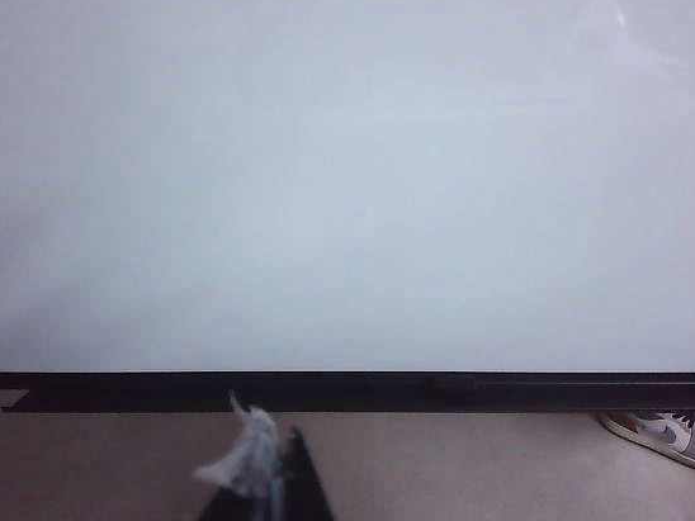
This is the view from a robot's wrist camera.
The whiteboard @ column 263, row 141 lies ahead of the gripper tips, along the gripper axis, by 0.308 m.
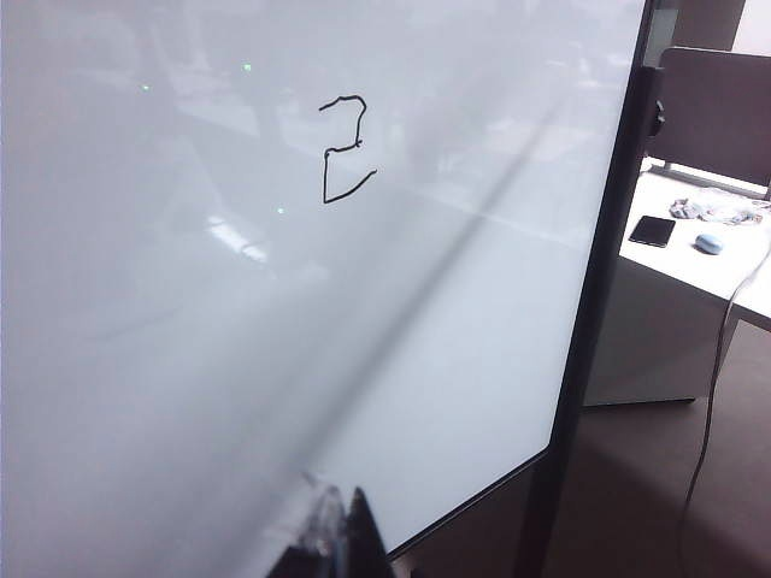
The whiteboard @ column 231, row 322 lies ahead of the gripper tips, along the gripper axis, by 0.225 m.
